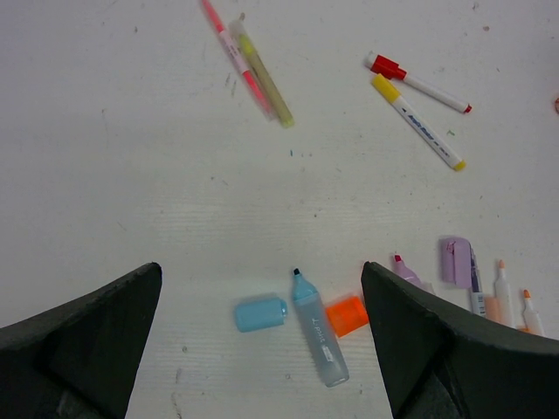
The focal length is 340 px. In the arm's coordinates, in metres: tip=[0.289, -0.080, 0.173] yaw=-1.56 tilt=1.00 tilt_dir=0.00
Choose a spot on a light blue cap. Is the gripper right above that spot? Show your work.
Light blue cap: at (257, 314)
Going straight down, the gripper lands at: (270, 267)
Error right in the picture: about -0.010 m
Error up in the picture: about -0.039 m
Picture right, in the arm's axes = (cos(yaw), sin(yaw)) = (cos(-1.56), sin(-1.56)) = (0.011, -1.000)
Picture up, in the arm's axes = (-sin(yaw), cos(yaw)) = (1.000, 0.011)
Move = error right * picture right + error up * picture up = -0.010 * (0.011, -1.000) + (-0.039) * (1.000, 0.011) = (-0.039, 0.010) m
New position = tip + move = (0.289, -0.080) + (-0.039, 0.010) = (0.250, -0.070) m
Distance to move = sqrt((-0.039)^2 + 0.010^2) = 0.040 m
Lined up (within 0.02 m)? 0.040 >= 0.02, so no
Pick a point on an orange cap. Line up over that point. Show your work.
Orange cap: at (346, 314)
Going straight down, the gripper lands at: (270, 267)
Error right in the picture: about 0.066 m
Error up in the picture: about -0.041 m
Picture right, in the arm's axes = (cos(yaw), sin(yaw)) = (cos(-1.56), sin(-1.56)) = (0.011, -1.000)
Picture up, in the arm's axes = (-sin(yaw), cos(yaw)) = (1.000, 0.011)
Move = error right * picture right + error up * picture up = 0.066 * (0.011, -1.000) + (-0.041) * (1.000, 0.011) = (-0.040, -0.066) m
New position = tip + move = (0.289, -0.080) + (-0.040, -0.066) = (0.249, -0.146) m
Distance to move = sqrt((-0.040)^2 + (-0.066)^2) = 0.077 m
Lined up already (within 0.02 m)? 0.077 >= 0.02, so no
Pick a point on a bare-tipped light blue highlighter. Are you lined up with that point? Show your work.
Bare-tipped light blue highlighter: at (333, 371)
Going straight down, the gripper lands at: (270, 267)
Error right in the picture: about 0.053 m
Error up in the picture: about -0.087 m
Picture right, in the arm's axes = (cos(yaw), sin(yaw)) = (cos(-1.56), sin(-1.56)) = (0.011, -1.000)
Picture up, in the arm's axes = (-sin(yaw), cos(yaw)) = (1.000, 0.011)
Move = error right * picture right + error up * picture up = 0.053 * (0.011, -1.000) + (-0.087) * (1.000, 0.011) = (-0.086, -0.054) m
New position = tip + move = (0.289, -0.080) + (-0.086, -0.054) = (0.203, -0.134) m
Distance to move = sqrt((-0.086)^2 + (-0.054)^2) = 0.102 m
Lined up (within 0.02 m)? 0.102 >= 0.02, so no
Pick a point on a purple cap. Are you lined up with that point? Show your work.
Purple cap: at (457, 250)
Going straight down, the gripper lands at: (270, 267)
Error right in the picture: about 0.165 m
Error up in the picture: about 0.013 m
Picture right, in the arm's axes = (cos(yaw), sin(yaw)) = (cos(-1.56), sin(-1.56)) = (0.011, -1.000)
Picture up, in the arm's axes = (-sin(yaw), cos(yaw)) = (1.000, 0.011)
Move = error right * picture right + error up * picture up = 0.165 * (0.011, -1.000) + 0.013 * (1.000, 0.011) = (0.015, -0.165) m
New position = tip + move = (0.289, -0.080) + (0.015, -0.165) = (0.304, -0.245) m
Distance to move = sqrt(0.015^2 + (-0.165)^2) = 0.166 m
Lined up (within 0.02 m)? 0.166 >= 0.02, so no
